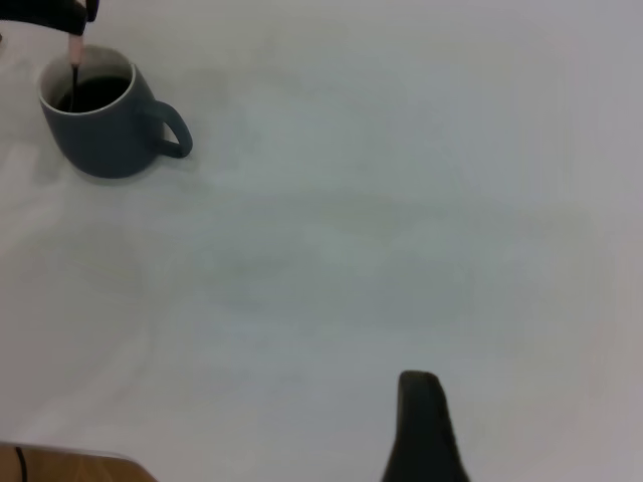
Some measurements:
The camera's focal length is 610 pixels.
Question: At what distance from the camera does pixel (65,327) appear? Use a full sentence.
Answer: Seen from the camera, pixel (65,327) lies at a depth of 499 millimetres.

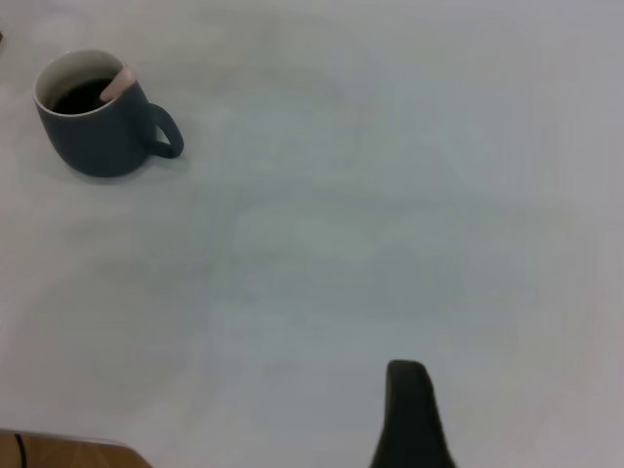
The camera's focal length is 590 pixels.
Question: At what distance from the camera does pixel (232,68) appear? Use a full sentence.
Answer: Seen from the camera, pixel (232,68) lies at a depth of 644 millimetres.

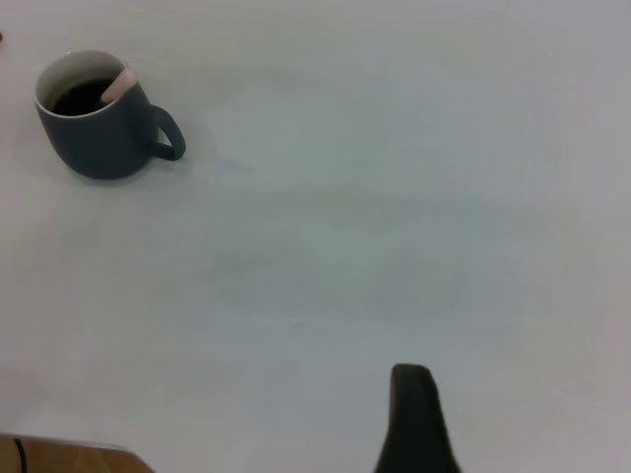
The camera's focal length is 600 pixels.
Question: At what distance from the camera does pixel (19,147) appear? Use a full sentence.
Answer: Seen from the camera, pixel (19,147) lies at a depth of 589 millimetres.

